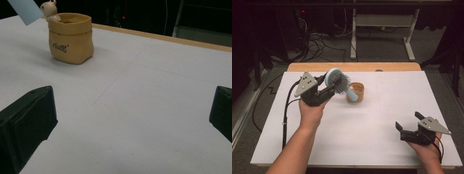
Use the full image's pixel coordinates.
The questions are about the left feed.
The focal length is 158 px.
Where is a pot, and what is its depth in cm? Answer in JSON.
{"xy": [70, 38], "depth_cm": 26.8}
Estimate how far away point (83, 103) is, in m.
0.215
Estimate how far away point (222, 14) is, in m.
1.336
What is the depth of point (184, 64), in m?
0.307
